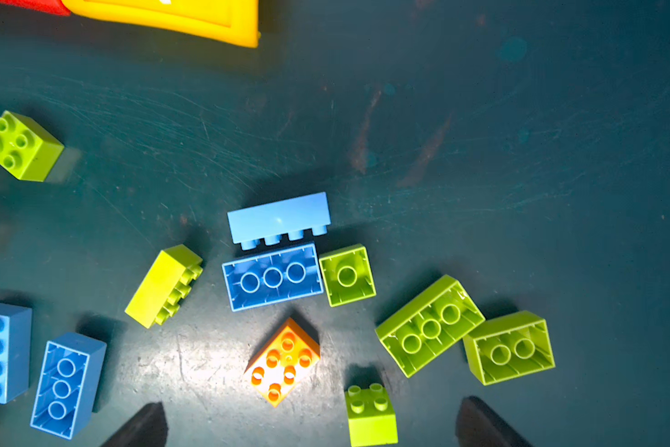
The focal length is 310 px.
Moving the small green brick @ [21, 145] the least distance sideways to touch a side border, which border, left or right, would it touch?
Left.
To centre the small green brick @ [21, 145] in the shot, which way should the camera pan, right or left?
Left.
